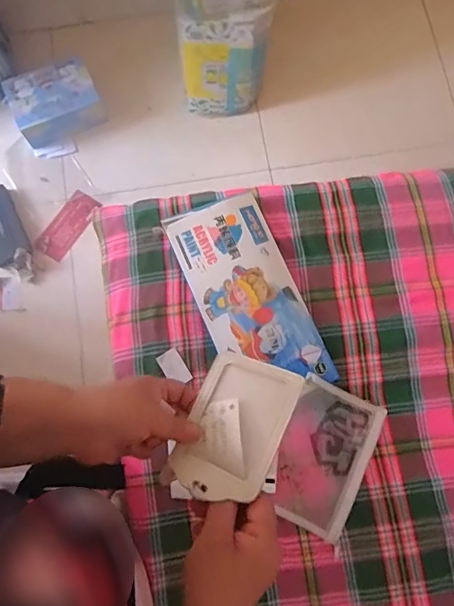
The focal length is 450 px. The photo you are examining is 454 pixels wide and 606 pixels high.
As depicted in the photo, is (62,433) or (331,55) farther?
(331,55)

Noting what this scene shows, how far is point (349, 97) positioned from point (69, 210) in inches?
35.68

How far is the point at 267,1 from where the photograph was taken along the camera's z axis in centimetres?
112.4

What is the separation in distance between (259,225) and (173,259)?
14.0 cm

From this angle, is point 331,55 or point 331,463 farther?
point 331,55

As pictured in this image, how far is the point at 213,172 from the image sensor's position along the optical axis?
135.4cm

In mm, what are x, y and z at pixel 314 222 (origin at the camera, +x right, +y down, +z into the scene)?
(135, -124, 703)

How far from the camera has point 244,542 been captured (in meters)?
0.354

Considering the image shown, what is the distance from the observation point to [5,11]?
1.360 meters

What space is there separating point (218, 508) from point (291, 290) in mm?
367

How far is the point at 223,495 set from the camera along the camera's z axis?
371mm

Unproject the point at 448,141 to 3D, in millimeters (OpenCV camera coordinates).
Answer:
(667, -485, 1363)

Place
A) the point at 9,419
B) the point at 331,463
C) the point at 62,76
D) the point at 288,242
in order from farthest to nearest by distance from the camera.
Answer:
the point at 62,76
the point at 288,242
the point at 331,463
the point at 9,419

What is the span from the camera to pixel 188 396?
0.434 meters

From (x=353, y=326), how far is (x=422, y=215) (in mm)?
217

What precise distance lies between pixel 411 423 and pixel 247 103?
3.470ft

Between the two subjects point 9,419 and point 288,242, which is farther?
point 288,242

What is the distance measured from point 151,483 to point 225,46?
1074 millimetres

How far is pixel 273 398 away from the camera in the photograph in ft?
1.345

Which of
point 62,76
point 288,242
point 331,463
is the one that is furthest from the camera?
point 62,76

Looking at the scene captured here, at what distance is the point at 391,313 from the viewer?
0.680 meters

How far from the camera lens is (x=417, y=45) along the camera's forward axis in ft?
4.602

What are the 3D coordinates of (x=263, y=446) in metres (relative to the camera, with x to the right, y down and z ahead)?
(0.031, 0.123, 0.390)
